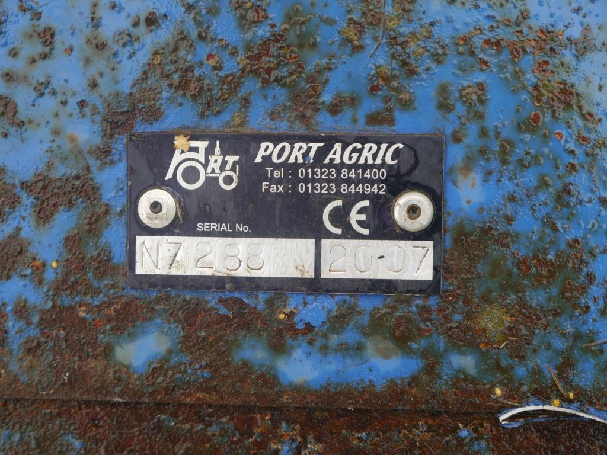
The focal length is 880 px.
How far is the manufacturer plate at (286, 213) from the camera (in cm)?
21.0
